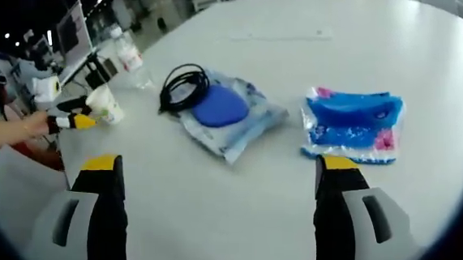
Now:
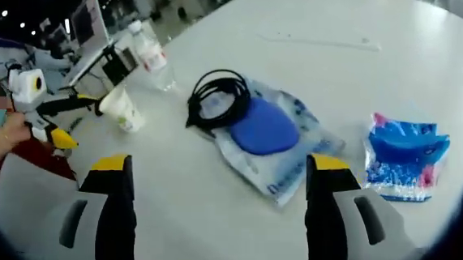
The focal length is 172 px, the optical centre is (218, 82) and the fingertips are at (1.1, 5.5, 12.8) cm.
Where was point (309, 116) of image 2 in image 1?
[257, 94]
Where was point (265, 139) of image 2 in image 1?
[220, 115]
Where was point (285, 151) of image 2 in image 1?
[236, 123]
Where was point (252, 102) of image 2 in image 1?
[211, 88]
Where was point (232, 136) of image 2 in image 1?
[194, 115]
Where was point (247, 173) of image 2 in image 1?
[204, 139]
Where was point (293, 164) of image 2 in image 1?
[241, 130]
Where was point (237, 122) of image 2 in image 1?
[198, 104]
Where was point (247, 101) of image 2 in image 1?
[207, 87]
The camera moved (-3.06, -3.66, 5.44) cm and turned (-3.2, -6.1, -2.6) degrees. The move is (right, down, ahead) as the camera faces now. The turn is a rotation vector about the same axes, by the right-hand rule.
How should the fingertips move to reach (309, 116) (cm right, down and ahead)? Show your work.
In image 1: (257, 94)
Lens distortion: too large to triangulate
Depth ≈ 20.0 cm
Right of the camera ≈ 11.9 cm
Down from the camera ≈ 4.4 cm
Offset = (right, down, depth) - fingertips = (11.9, 4.4, 20.0) - (1.1, 5.5, 12.8) = (10.8, -1.1, 7.2) cm
If I closed now, would that point be between the fingertips? no
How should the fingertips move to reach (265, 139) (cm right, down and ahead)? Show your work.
In image 1: (220, 115)
Lens distortion: too large to triangulate
Depth ≈ 19.9 cm
Right of the camera ≈ 5.8 cm
Down from the camera ≈ 7.1 cm
Offset = (right, down, depth) - fingertips = (5.8, 7.1, 19.9) - (1.1, 5.5, 12.8) = (4.7, 1.6, 7.1) cm
If I closed now, would that point be between the fingertips? no
